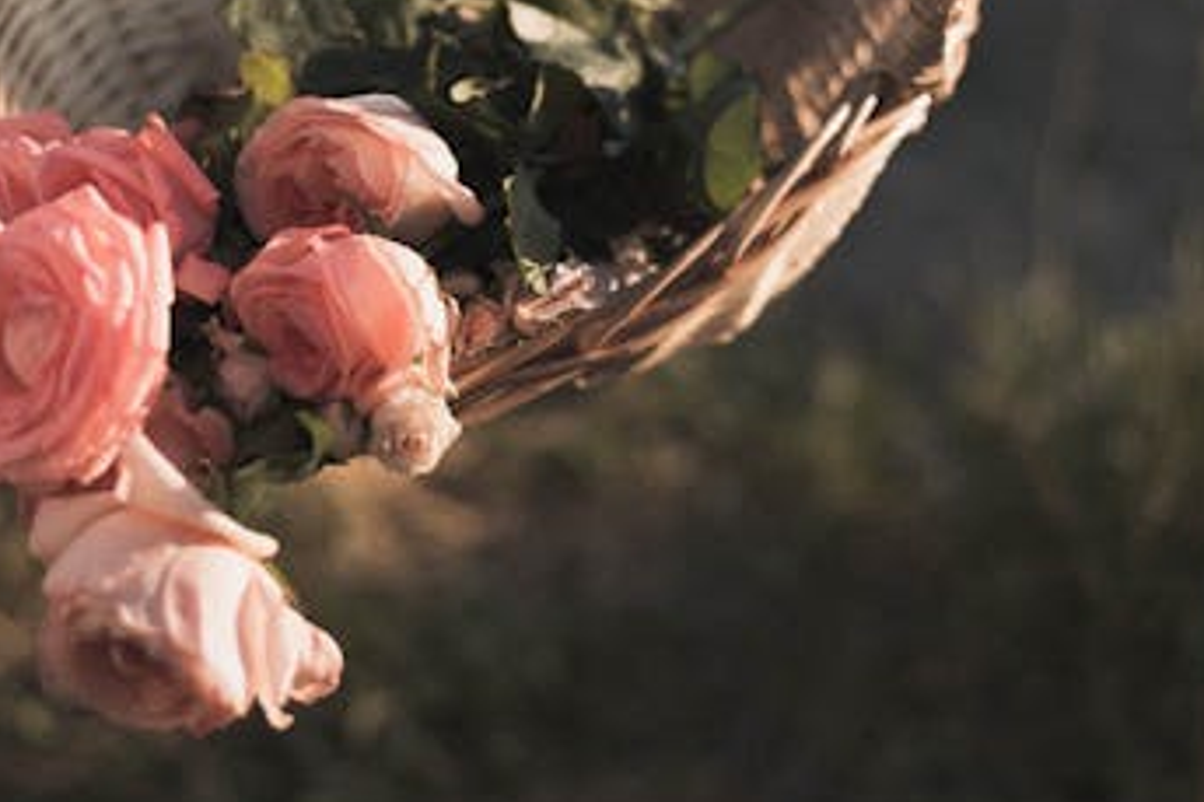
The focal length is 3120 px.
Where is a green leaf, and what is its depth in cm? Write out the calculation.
Position in the image: (575, 50)
Edges: (505, 8), (635, 85)
Apparent size = √((635 − 505)² + (85 − 8)²) = 151 px
True size ≈ 4.9 cm
Depth = focal length × true size / apparent size = 3120 × 4.9 / 151 = 101.2 cm
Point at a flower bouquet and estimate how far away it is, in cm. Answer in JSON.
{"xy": [281, 292], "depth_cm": 83.3}
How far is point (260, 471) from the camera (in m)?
0.831
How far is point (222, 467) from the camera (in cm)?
83.2
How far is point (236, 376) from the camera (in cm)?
83.3
